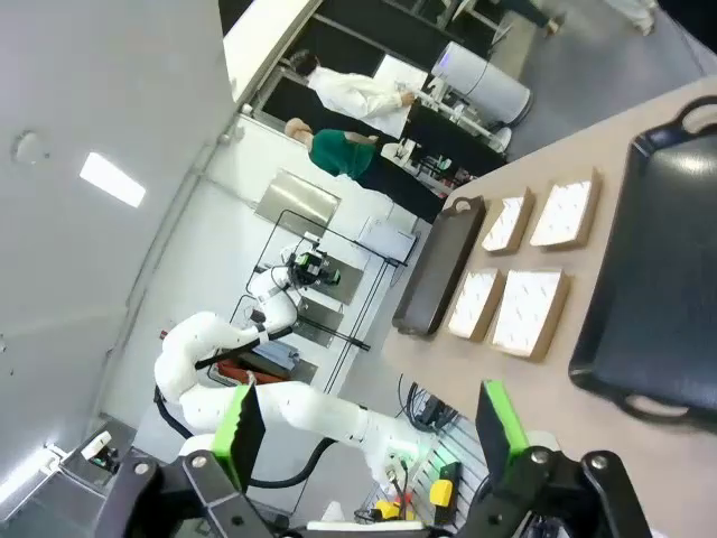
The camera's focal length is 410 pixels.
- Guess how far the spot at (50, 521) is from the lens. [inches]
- The spot at (50, 521) has a depth from the camera of 90.6 in.
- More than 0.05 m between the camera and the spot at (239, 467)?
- Yes
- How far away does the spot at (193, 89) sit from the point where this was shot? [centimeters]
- The distance between the lens and the spot at (193, 89) is 290.2 cm.
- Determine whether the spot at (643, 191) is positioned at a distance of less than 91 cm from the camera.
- Yes
